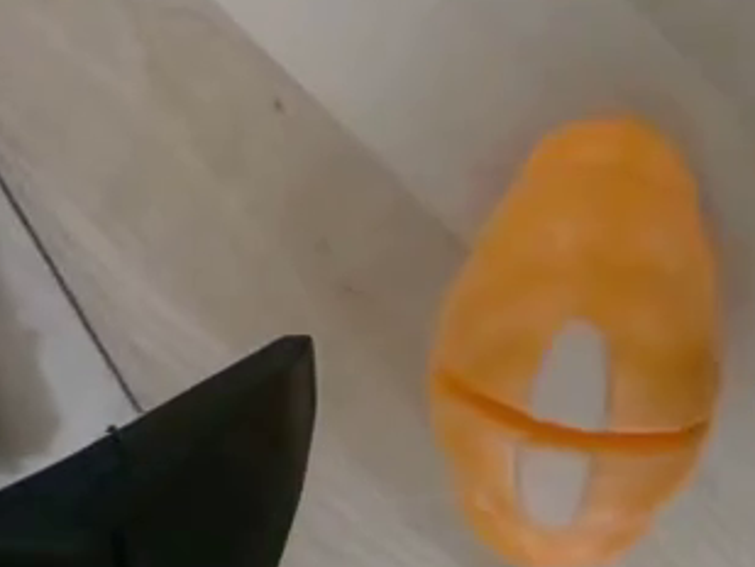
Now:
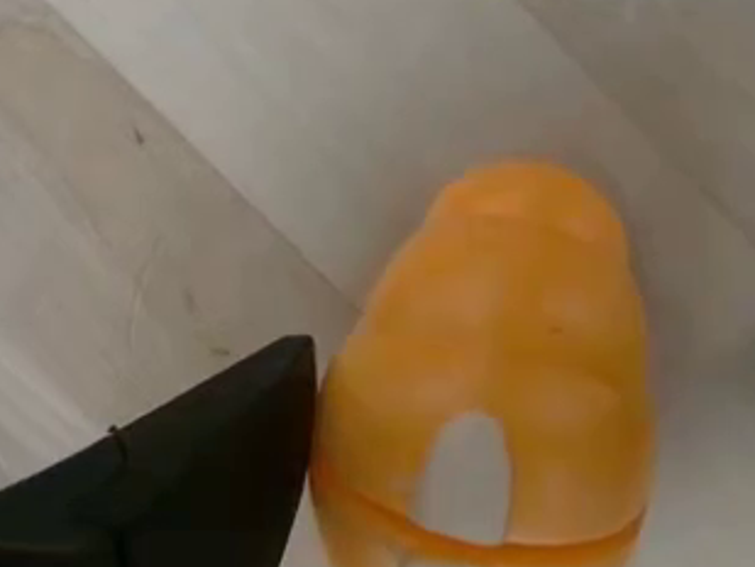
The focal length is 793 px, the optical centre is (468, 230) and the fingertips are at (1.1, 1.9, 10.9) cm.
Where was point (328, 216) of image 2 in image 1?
[444, 171]
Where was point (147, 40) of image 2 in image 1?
[290, 20]
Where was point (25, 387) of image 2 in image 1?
[174, 324]
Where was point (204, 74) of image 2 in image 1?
[338, 48]
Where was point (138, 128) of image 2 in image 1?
[278, 97]
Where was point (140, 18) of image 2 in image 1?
[284, 1]
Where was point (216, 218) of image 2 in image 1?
[347, 175]
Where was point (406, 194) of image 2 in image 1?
[511, 149]
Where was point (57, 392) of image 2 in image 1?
[201, 328]
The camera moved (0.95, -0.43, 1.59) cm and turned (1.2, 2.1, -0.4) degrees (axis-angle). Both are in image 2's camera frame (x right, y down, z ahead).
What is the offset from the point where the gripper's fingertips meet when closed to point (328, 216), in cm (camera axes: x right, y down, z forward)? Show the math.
Match in image 1: (444, 171)
Lens distortion: small
With the camera's turn undone = (444, 171) rotated by (-1.2, -2.1, 0.4) degrees = (415, 187)
Disparity in x = 415 − 328 = 87 px
Pixels from centre = 415 − 468 = -53 px
Depth = (focal length × move right − pixels from centre × move ahead) ÷ disparity = (793 × 0.95 − (-53) × 1.59) ÷ 87 = (753.35 − (-84.27)) ÷ 87 = 837.62 ÷ 87 = 9.6 cm
Right of the camera = (x − centre x) × depth ÷ focal length = (328 − 468) × 9.6 ÷ 793 = -1.7 cm
Down from the camera = (y − centre y) × depth ÷ focal length = (216 − 230) × 9.6 ÷ 793 = -0.2 cm
Offset = (right, down, depth) − fingertips = (-1.7, -0.2, 9.6) − (1.1, 1.9, 10.9) = (-2.8, -2.1, -1.3) cm
Between the fingers? no
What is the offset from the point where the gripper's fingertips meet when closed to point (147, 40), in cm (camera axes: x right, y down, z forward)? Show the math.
Match in image 1: (290, 20)
Lens distortion: small
With the camera's turn undone = (290, 20) rotated by (-1.2, -2.1, 0.4) degrees = (262, 35)
Disparity in x = 262 − 147 = 115 px
Pixels from centre = 262 − 468 = -206 px
Depth = (focal length × move right − pixels from centre × move ahead) ÷ disparity = (793 × 0.95 − (-206) × 1.59) ÷ 115 = (753.35 − (-327.54)) ÷ 115 = 1080.89 ÷ 115 = 9.4 cm
Right of the camera = (x − centre x) × depth ÷ focal length = (147 − 468) × 9.4 ÷ 793 = -3.8 cm
Down from the camera = (y − centre y) × depth ÷ focal length = (40 − 230) × 9.4 ÷ 793 = -2.3 cm
Offset = (right, down, depth) − fingertips = (-3.8, -2.3, 9.4) − (1.1, 1.9, 10.9) = (-4.9, -4.2, -1.5) cm
Between the fingers? no
